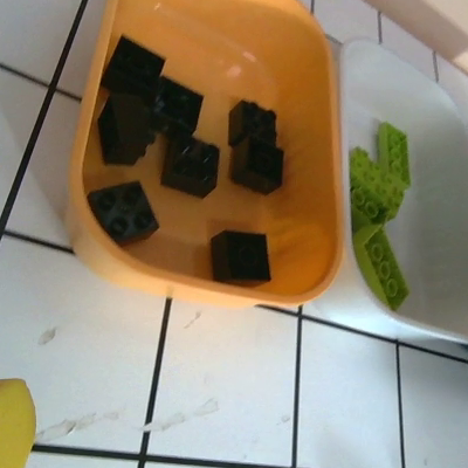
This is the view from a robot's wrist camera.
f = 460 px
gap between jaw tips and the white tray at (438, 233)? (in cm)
about 37 centimetres
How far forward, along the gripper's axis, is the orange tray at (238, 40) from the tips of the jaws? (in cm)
about 33 centimetres
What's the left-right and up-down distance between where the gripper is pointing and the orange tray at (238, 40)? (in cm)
left by 2 centimetres and up by 5 centimetres
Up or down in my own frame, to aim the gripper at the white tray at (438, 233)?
down
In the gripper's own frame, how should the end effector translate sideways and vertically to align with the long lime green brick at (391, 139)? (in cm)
right by 13 centimetres and down by 4 centimetres
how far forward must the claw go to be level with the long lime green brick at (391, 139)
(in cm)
about 37 centimetres
